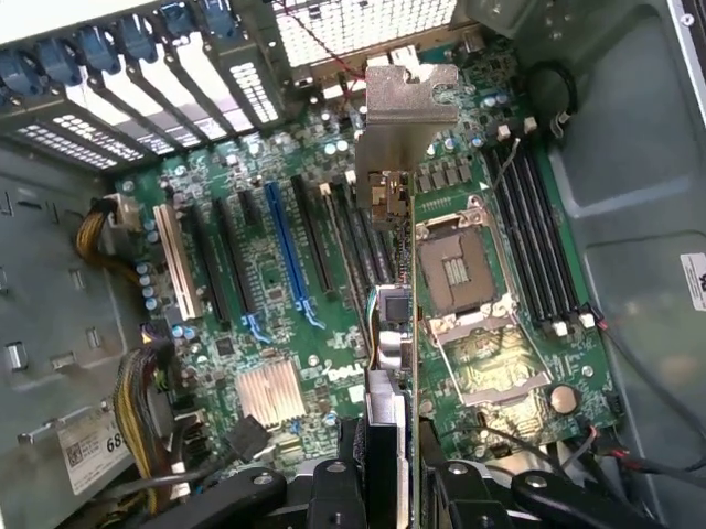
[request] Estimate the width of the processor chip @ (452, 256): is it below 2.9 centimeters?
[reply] no
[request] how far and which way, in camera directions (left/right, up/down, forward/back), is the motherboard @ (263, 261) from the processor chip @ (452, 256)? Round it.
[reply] left: 14 centimeters, down: 0 centimeters and forward: 1 centimeter
